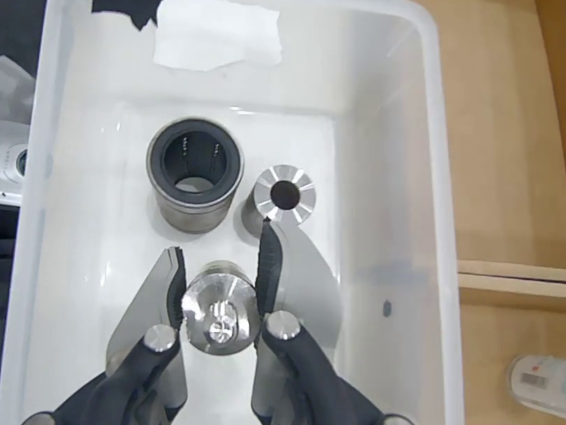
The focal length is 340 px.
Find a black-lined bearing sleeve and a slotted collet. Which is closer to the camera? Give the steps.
Black-lined bearing sleeve: at (192, 172), depth ≈ 23.4 cm
Slotted collet: at (282, 194), depth ≈ 20.6 cm
Comparison: 20.6 < 23.4
Closer: slotted collet
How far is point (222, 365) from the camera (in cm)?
23.3
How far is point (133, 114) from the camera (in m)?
0.252
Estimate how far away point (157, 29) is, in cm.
18.9
